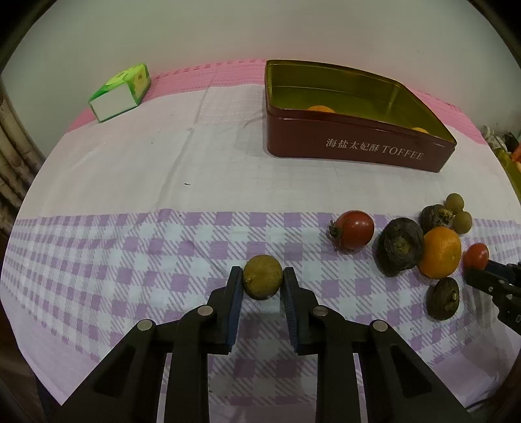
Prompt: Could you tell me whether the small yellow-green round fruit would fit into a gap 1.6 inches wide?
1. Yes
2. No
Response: 1

